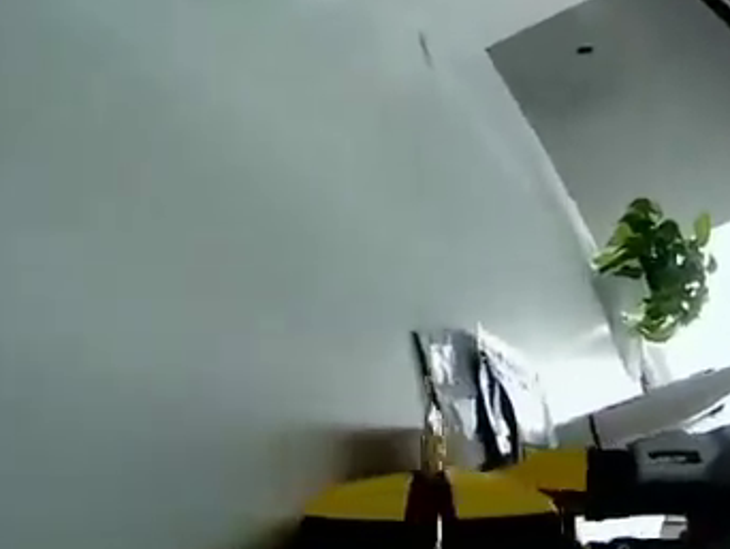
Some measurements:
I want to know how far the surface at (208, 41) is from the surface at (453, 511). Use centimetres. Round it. 17 cm.
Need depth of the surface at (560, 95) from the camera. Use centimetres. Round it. 294 cm.
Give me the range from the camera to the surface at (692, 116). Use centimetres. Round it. 229 cm.
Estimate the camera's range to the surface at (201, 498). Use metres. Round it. 0.09 m.
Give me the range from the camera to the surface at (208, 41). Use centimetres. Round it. 14 cm.
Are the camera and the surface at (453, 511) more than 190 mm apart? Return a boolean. False
